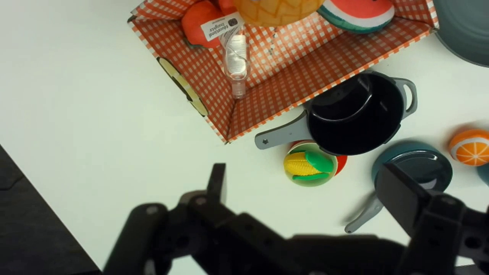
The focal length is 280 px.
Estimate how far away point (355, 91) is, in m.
0.412
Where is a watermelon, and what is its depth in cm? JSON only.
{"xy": [360, 16], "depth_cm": 30.5}
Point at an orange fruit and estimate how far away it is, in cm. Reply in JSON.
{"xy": [469, 143], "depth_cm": 40.8}
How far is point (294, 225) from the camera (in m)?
0.558
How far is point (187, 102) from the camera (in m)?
0.444
